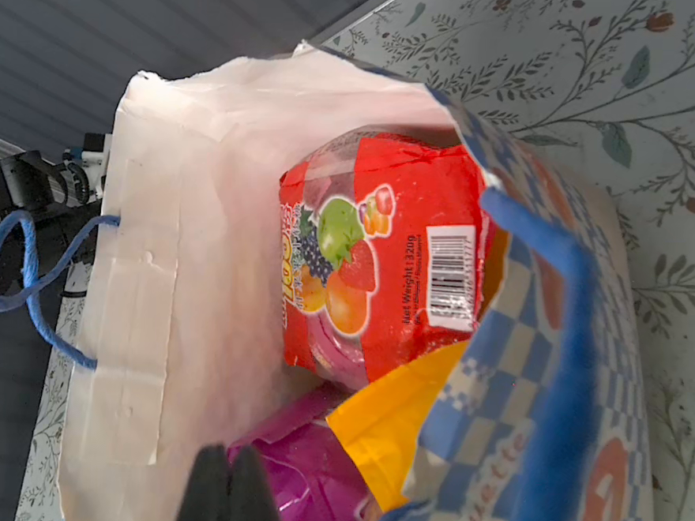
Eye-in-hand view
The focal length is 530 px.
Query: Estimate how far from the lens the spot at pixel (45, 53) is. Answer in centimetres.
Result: 66.1 centimetres
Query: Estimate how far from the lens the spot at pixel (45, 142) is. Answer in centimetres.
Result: 85.4 centimetres
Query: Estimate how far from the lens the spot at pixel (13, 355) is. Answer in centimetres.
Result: 83.6 centimetres
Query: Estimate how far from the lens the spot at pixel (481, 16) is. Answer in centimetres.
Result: 50.7 centimetres
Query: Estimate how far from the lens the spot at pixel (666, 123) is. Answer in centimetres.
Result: 39.7 centimetres
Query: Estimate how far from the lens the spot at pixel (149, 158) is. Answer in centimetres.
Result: 31.9 centimetres
